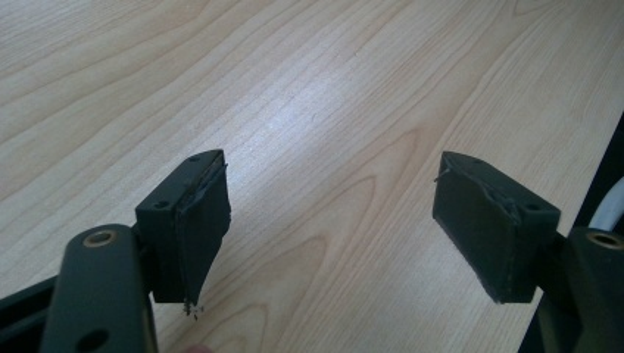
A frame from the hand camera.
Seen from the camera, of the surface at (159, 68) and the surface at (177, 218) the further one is the surface at (159, 68).
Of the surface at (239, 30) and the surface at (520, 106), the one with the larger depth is the surface at (520, 106).
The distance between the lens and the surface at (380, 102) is 17.2 centimetres.
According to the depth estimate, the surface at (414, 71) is 18.6 centimetres from the camera.
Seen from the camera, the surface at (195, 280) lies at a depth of 7.8 centimetres.
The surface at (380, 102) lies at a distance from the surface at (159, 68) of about 11.1 centimetres.
